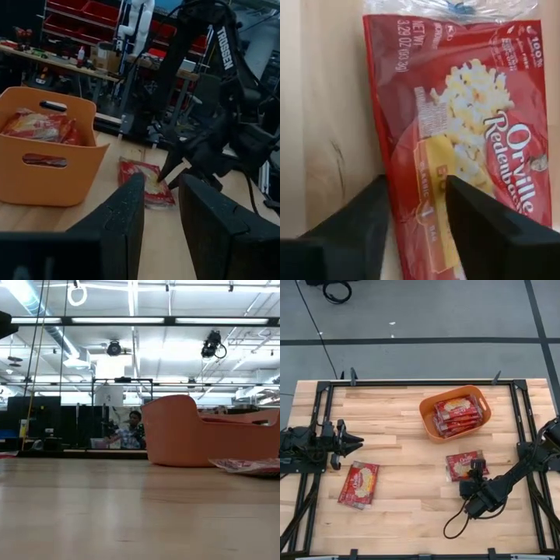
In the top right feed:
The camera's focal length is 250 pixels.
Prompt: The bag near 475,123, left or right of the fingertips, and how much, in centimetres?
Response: right: 2.4

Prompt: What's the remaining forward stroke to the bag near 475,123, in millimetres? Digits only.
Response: 9

